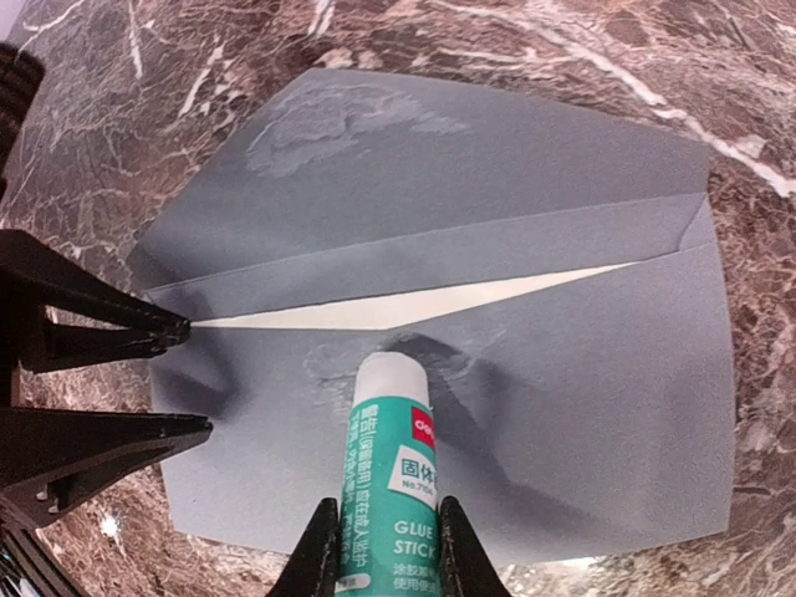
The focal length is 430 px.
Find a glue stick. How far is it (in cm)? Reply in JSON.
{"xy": [388, 449], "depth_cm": 9.3}
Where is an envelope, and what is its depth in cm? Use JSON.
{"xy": [597, 412], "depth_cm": 11.4}
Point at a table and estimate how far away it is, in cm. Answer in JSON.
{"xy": [560, 51], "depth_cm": 12.2}
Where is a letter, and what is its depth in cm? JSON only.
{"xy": [411, 305], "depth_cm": 13.3}
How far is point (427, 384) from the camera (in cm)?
12.0
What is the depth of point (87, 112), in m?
0.20
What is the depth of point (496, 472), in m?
0.12
